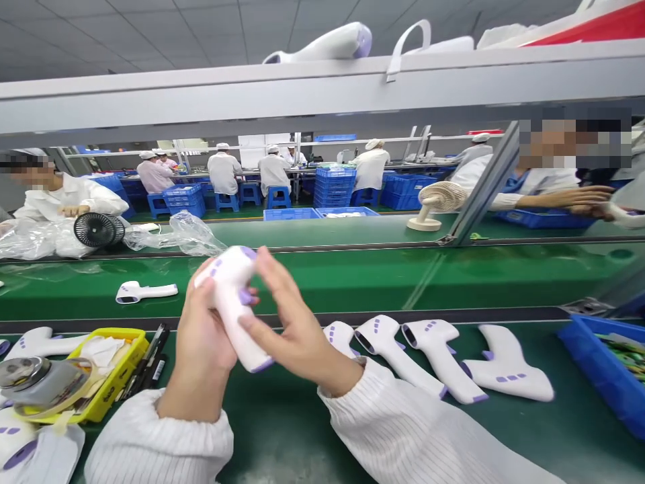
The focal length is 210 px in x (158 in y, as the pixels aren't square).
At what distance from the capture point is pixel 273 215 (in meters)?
1.698

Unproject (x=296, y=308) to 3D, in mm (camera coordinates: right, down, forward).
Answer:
(-23, 77, 185)

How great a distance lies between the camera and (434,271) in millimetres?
978

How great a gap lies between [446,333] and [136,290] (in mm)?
665

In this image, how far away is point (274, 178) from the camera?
328.9 cm

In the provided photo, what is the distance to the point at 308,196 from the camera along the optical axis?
4.556 m

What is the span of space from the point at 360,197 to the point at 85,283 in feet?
13.433

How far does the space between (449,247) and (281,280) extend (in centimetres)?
84.0

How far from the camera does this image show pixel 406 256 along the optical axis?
109.6 centimetres

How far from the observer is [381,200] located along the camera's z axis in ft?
14.077

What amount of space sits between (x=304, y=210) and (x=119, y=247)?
4.696 ft

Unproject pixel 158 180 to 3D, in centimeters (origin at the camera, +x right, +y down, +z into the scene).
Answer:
(-257.7, -132.9, 280.0)

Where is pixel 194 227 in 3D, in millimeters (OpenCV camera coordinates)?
(-418, -65, 617)

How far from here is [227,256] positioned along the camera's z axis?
0.196 meters

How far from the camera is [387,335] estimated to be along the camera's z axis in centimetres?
40.6

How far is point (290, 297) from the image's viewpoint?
0.614 ft
